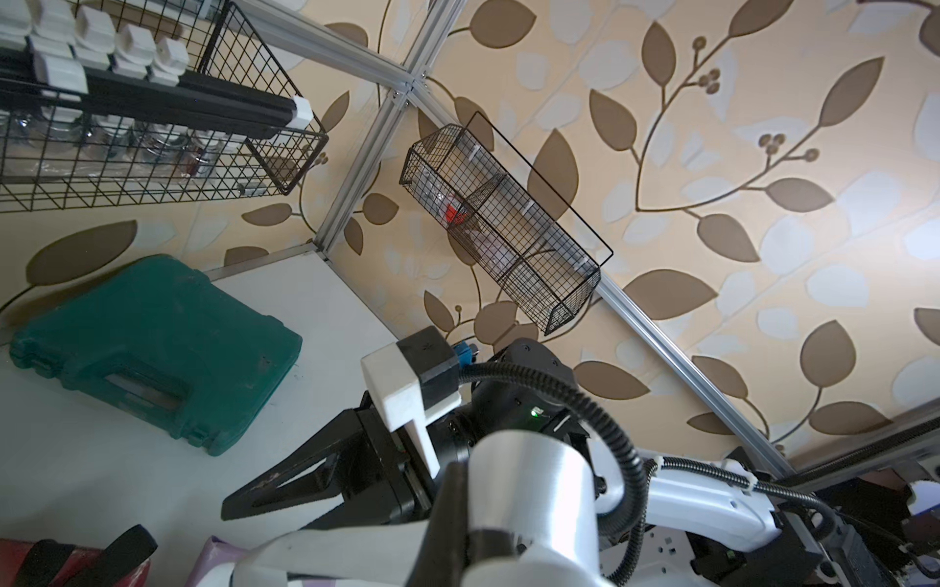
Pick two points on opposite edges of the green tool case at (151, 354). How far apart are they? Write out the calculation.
Actual size ≈ 20.0 cm
Endpoints: (126, 410), (191, 269)
Size in pixels = √((191 − 126)² + (410 − 269)²) = 155 px
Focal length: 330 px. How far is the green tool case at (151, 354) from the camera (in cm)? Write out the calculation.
Depth = focal length × actual size / size in pixels = 330 × 20.0 / 155 = 42.6 cm
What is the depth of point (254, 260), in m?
0.662
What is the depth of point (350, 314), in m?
0.726
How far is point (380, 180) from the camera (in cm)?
75.4
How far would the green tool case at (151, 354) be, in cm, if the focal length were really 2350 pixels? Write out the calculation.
Depth = focal length × actual size / size in pixels = 2350 × 20.0 / 155 = 303.2 cm
